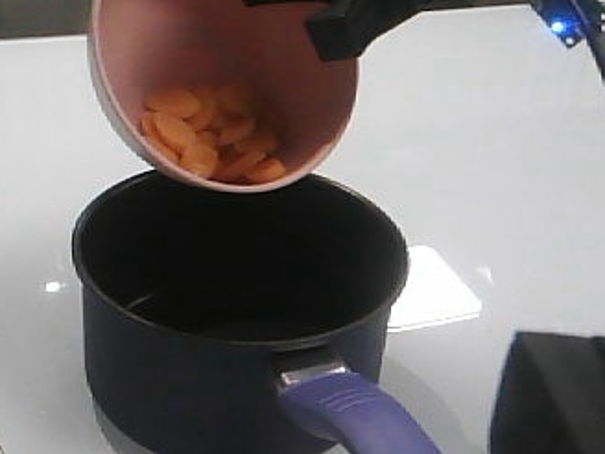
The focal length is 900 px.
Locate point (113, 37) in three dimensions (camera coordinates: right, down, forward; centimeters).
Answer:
(-8.8, -8.8, 41.3)

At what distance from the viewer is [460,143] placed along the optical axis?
2.564 feet

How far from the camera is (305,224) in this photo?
1.720ft

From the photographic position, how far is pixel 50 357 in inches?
19.50

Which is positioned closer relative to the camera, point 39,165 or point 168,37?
point 168,37

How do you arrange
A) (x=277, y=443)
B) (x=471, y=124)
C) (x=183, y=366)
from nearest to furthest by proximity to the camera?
1. (x=183, y=366)
2. (x=277, y=443)
3. (x=471, y=124)

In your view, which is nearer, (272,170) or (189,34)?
(272,170)

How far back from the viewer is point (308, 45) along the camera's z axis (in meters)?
0.441

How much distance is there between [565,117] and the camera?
85.1 centimetres

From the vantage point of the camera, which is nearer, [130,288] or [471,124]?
[130,288]

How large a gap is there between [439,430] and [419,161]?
311mm

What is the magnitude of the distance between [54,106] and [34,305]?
0.949ft

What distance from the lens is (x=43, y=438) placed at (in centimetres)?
44.6

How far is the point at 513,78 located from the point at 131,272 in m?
0.534

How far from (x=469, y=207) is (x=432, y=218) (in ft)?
0.125

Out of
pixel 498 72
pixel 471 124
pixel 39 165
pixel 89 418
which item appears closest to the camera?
pixel 89 418

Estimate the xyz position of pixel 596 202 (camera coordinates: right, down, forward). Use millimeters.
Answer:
(223, -20, 713)

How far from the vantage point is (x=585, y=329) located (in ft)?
1.889

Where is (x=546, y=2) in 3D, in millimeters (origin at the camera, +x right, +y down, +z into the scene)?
(100, -93, 380)

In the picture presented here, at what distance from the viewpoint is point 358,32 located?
361mm

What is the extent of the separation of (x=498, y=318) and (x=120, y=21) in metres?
0.298

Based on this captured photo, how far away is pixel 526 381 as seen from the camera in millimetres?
103

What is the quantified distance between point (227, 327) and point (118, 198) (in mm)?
102
